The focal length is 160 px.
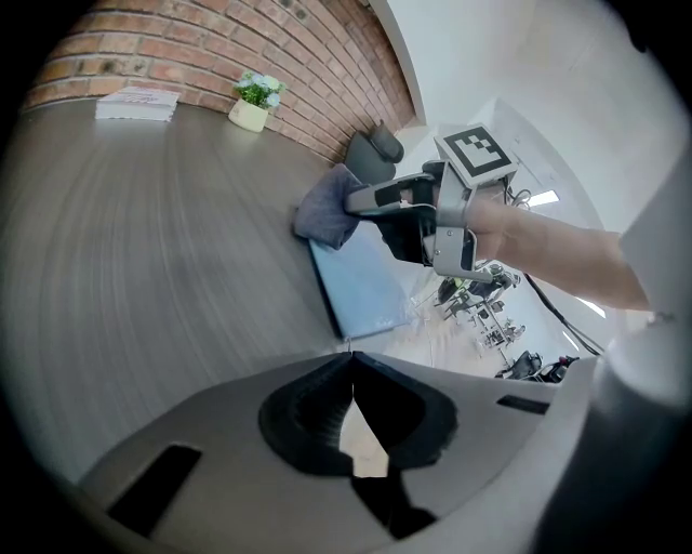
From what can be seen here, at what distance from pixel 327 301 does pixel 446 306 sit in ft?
12.02

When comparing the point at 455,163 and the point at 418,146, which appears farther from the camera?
the point at 418,146

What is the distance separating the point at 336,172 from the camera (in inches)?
7.45

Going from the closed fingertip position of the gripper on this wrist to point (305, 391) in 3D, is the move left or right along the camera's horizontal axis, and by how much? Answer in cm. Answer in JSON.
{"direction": "left", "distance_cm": 2.6}

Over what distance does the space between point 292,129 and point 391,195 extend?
0.76 metres

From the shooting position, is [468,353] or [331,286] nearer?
[331,286]

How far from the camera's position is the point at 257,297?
4.56 inches

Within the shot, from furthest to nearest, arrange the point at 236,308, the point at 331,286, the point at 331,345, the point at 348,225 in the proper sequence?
the point at 348,225, the point at 331,286, the point at 331,345, the point at 236,308

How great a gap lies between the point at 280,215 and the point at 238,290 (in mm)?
128

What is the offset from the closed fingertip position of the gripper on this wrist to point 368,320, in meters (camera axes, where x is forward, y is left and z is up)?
(0.059, -0.013, 0.004)

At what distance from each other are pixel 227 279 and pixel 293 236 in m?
0.10

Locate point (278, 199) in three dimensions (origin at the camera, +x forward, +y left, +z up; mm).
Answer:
(221, 105, 112)

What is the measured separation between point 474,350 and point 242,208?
173.42 inches

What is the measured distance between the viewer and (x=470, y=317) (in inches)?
136.97

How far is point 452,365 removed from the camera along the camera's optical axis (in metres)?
1.94

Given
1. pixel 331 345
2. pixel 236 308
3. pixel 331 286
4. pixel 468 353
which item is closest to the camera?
pixel 236 308

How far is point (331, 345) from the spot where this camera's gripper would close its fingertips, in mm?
33

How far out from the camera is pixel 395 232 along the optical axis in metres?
0.20

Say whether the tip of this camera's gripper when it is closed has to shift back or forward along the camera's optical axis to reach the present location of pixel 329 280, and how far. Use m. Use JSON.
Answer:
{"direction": "forward", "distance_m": 0.061}

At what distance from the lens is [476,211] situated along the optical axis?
0.13m

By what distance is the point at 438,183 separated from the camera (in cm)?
13.7

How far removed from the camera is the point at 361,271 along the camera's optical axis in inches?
8.92

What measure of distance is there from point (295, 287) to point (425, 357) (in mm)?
2011

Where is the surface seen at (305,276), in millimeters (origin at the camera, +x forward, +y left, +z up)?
(163, 44, -2)

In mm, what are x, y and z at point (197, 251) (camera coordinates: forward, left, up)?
(100, 117, 18)

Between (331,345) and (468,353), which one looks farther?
(468,353)

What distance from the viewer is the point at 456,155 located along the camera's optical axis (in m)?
0.11
